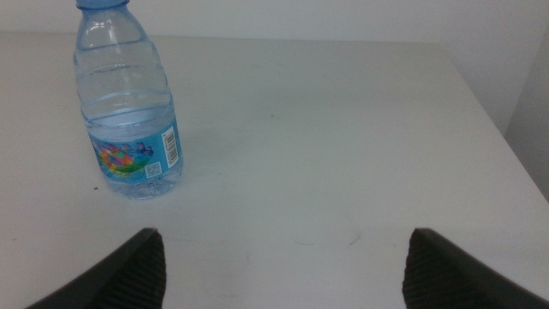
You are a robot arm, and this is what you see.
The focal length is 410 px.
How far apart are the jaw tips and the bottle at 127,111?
8.1 inches

